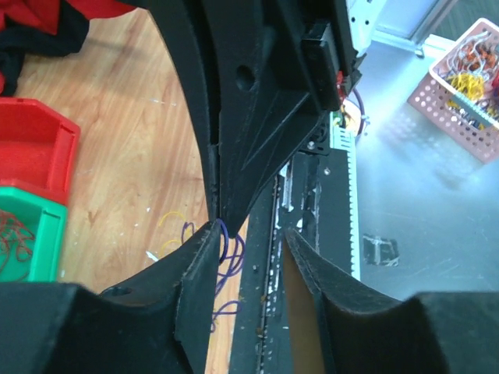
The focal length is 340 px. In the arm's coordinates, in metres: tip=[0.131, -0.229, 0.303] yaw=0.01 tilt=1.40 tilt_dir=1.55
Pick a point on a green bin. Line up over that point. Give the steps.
Green bin: at (51, 226)
Spot straight below the gripper: (205, 325)
Error right in the picture ≈ -0.185 m
Error up in the picture ≈ 0.092 m
Picture right, in the arm's axes = (cos(yaw), sin(yaw)) = (cos(0.01), sin(0.01)) = (1.000, 0.010)
Picture up, in the arm's axes = (-sin(yaw), cos(yaw)) = (-0.010, 1.000)
Move = error right × picture right + error up × picture up = -0.185 × (1.000, 0.010) + 0.092 × (-0.010, 1.000) = (-0.186, 0.090) m
Target = tip + move = (0.131, -0.229) + (-0.186, 0.090) = (-0.055, -0.139) m
Length of the move = √((-0.186)² + 0.090²) = 0.207 m
Lined up before the move (within 0.02 m)? 0.207 ≥ 0.02, so no
